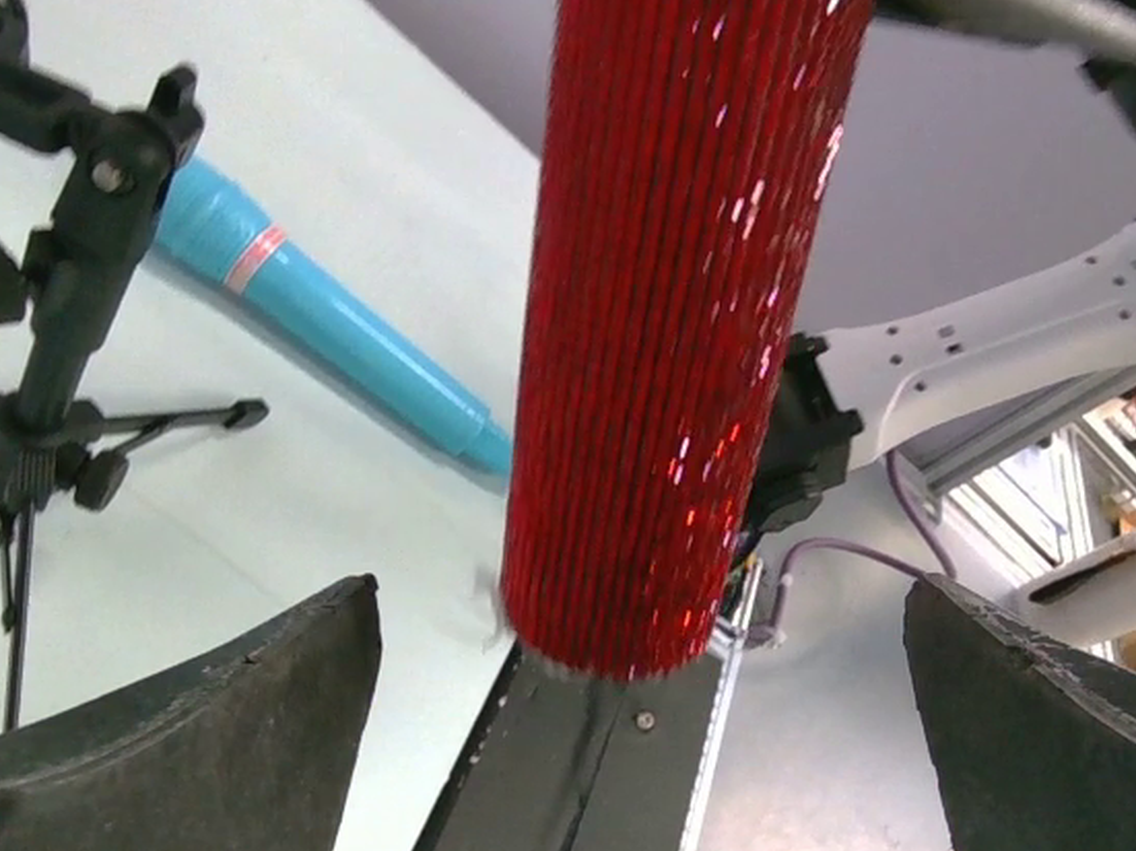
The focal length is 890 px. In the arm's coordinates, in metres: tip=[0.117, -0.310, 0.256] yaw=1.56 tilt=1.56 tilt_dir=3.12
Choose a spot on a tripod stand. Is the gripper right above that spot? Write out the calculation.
Tripod stand: pixel (36, 429)
Going straight down, the gripper lands at: (642, 596)
Error right in the image ≈ -0.104 m
Error up in the image ≈ 0.109 m
Image right, in the arm's axes = (cos(yaw), sin(yaw)) = (cos(1.56), sin(1.56)) = (0.011, 1.000)
Image up, in the arm's axes = (-sin(yaw), cos(yaw)) = (-1.000, 0.011)
Move = error right × image right + error up × image up = -0.104 × (0.011, 1.000) + 0.109 × (-1.000, 0.011) = (-0.110, -0.103) m
New position = tip + move = (0.117, -0.310) + (-0.110, -0.103) = (0.007, -0.413) m
Distance to move = √((-0.110)² + (-0.103)²) = 0.151 m
Lined up (within 0.02 m)? 0.151 ≥ 0.02, so no
